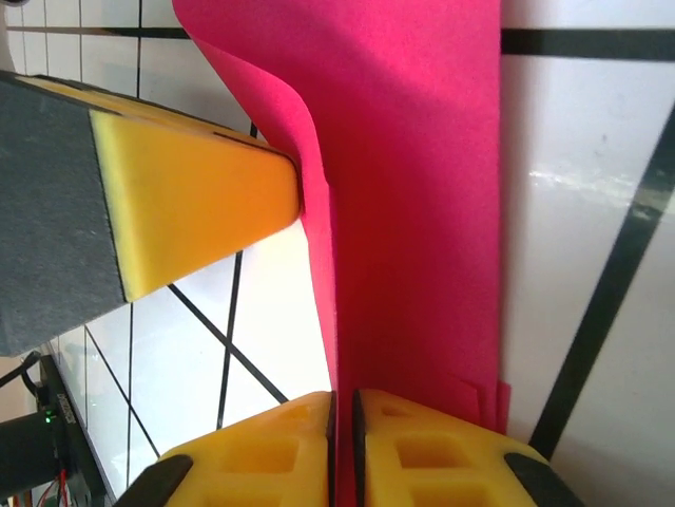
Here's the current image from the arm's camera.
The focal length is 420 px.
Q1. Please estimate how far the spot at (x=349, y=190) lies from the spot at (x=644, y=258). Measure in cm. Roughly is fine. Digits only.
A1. 5

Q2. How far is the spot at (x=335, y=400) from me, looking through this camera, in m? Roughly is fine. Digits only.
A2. 0.09

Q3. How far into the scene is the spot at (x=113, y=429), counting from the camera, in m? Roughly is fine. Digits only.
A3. 0.28

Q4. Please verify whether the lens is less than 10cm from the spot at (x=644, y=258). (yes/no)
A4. yes

